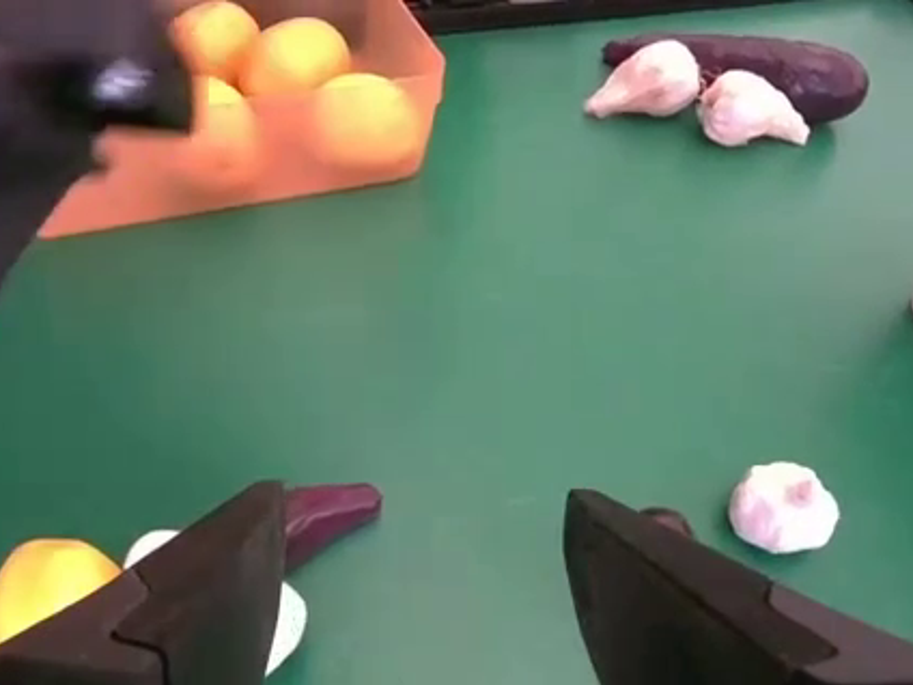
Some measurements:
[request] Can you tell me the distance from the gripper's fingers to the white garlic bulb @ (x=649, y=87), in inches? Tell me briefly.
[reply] Estimated at 16.4 in.
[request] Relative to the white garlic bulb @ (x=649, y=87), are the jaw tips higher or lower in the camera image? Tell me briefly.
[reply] The jaw tips are lower in the camera image.
